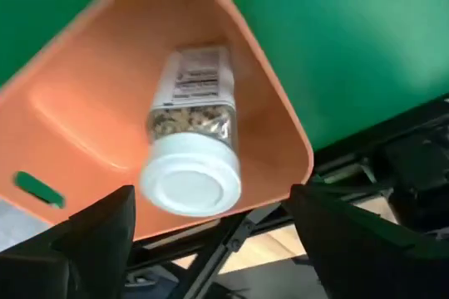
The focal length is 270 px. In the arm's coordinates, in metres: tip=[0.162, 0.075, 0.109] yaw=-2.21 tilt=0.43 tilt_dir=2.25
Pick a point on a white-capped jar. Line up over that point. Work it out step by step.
White-capped jar: pixel (194, 136)
Where the gripper would land: (218, 186)
Offset right in the picture ≈ -0.012 m
Offset up in the picture ≈ 0.016 m
Picture right, in the arm's axes = (cos(yaw), sin(yaw)) = (cos(-2.21), sin(-2.21)) = (-0.597, -0.803)
Picture up, in the arm's axes = (-sin(yaw), cos(yaw)) = (0.803, -0.597)
Move = offset right · picture right + offset up · picture up = -0.012 · (-0.597, -0.803) + 0.016 · (0.803, -0.597) = (0.020, 0.000) m
Target = tip + move = (0.162, 0.075) + (0.020, 0.000) = (0.182, 0.075) m
Length of the move = √(0.020² + 0.000²) = 0.02000 m
Lined up before moving (within 0.02 m)? 0.02000 ≥ 0.02, so no
